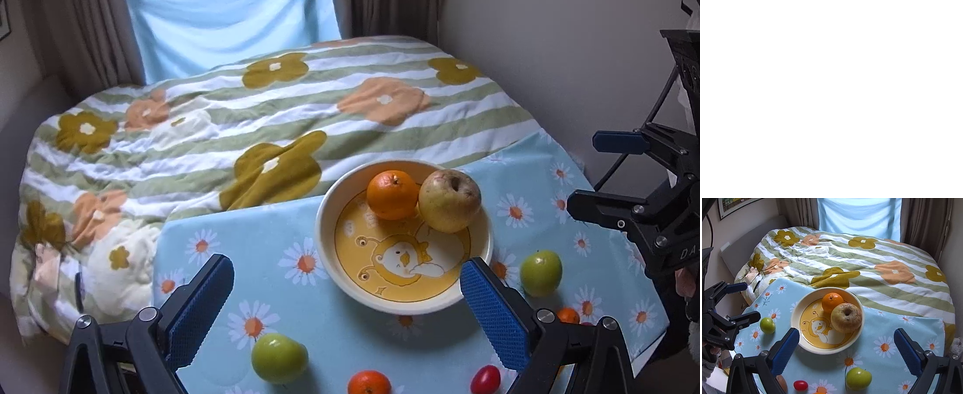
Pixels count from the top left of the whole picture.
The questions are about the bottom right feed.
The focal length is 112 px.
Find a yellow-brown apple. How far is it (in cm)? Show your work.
Pixel: (846, 317)
Endpoints: (830, 318), (862, 318)
Size in pixels = 862 − 830 = 32 px
True size ≈ 7.0 cm
Depth = focal length × true size ÷ size in pixels = 112 × 7.0 ÷ 32 = 24.5 cm
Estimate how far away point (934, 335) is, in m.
0.246
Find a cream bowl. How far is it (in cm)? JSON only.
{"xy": [795, 319], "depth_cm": 28.6}
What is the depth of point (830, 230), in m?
1.394
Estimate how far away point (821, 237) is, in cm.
105.4
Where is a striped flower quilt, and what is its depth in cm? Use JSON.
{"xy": [864, 260], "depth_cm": 78.1}
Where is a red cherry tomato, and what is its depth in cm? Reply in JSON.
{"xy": [800, 385], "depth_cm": 17.7}
